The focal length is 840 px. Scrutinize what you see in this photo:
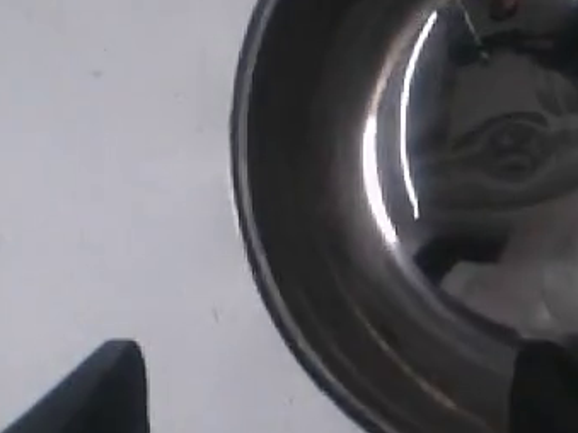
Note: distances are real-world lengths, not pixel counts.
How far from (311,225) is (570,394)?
99mm

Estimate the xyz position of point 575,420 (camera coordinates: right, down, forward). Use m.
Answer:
(0.032, 0.023, 0.094)

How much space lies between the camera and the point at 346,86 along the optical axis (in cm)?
19.5

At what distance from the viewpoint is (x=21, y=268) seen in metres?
0.202

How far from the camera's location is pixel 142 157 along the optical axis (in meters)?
0.200

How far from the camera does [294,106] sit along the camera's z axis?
0.630ft

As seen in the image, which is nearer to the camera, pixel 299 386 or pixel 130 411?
pixel 130 411

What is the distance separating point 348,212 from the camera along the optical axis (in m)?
0.195

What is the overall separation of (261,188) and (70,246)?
0.049 m

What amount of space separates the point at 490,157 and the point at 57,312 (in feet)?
0.355

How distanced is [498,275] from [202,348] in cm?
7.1

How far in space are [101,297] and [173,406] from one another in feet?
0.100

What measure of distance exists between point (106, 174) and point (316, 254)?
54 millimetres

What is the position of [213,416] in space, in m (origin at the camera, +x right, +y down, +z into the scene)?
(-0.017, 0.046, 0.198)

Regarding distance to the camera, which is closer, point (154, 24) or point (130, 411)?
point (130, 411)

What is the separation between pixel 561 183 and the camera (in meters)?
0.195

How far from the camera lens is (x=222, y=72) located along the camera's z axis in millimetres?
200

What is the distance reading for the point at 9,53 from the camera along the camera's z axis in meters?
0.201

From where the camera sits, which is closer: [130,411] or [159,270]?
[130,411]

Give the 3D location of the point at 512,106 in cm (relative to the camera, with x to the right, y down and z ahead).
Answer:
(5.3, -2.6, 19.6)

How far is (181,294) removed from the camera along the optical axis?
0.199 meters
